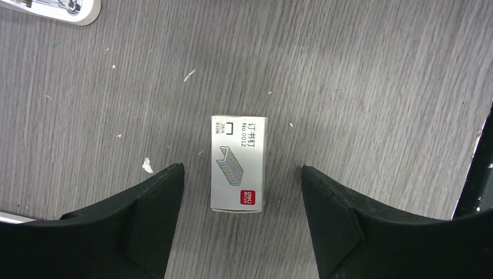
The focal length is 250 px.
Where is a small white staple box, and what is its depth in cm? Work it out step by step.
Pixel: (238, 131)
Endpoints: (235, 212), (239, 116)
Size in the image = sqrt((239 - 235)^2 + (212 - 116)^2) = 96 px
Physical size ≈ 5.5 cm
Depth = focal length * physical size / size in the image = 250 * 5.5 / 96 = 14.3 cm
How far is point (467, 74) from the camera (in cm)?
14.1
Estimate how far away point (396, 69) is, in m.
0.145
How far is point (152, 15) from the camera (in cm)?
15.6
